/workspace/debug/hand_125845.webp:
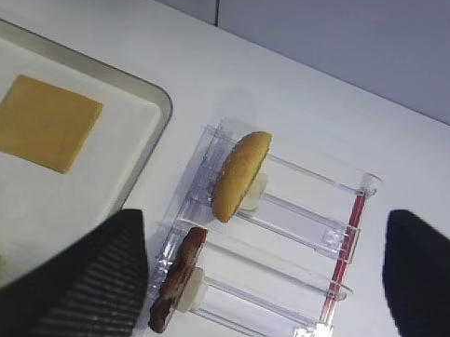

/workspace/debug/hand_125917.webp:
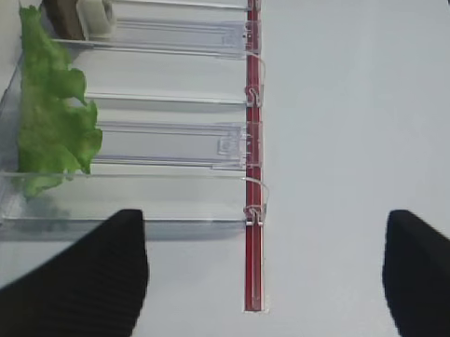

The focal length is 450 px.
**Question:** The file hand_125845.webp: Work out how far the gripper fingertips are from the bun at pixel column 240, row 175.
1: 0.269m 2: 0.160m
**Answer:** 1

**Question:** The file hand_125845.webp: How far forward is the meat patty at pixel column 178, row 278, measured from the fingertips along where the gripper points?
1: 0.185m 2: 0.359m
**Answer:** 1

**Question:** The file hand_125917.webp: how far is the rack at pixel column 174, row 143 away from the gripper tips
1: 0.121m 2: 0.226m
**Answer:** 2

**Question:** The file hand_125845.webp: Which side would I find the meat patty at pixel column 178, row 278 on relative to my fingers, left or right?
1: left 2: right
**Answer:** 1

